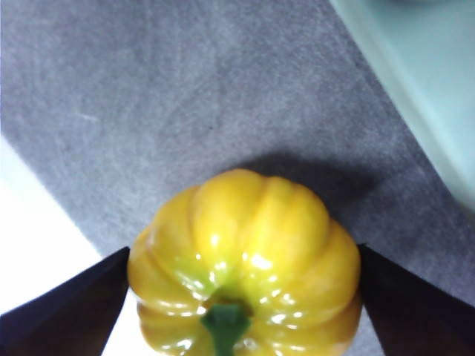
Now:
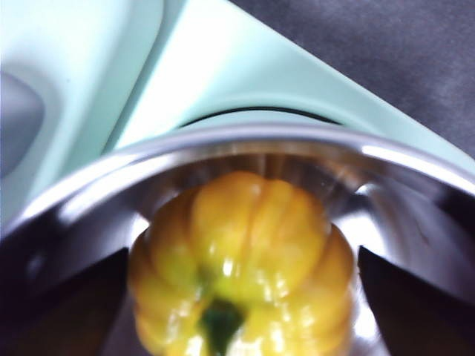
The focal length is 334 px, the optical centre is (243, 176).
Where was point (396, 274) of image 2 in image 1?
on the gripper
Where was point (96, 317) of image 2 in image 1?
on the gripper
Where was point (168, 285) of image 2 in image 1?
moved
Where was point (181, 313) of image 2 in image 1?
moved
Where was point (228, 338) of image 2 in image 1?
moved
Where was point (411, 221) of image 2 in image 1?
out of view
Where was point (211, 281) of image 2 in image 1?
moved
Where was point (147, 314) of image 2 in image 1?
moved
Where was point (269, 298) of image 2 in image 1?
moved
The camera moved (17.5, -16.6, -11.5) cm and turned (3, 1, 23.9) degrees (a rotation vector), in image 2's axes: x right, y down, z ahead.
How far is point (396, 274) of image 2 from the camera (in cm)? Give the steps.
In image 1: it moves with the camera, so can't triangulate
Depth ~ 9.7 cm
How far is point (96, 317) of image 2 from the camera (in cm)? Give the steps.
In image 1: it moves with the camera, so can't triangulate
Depth ~ 9.7 cm
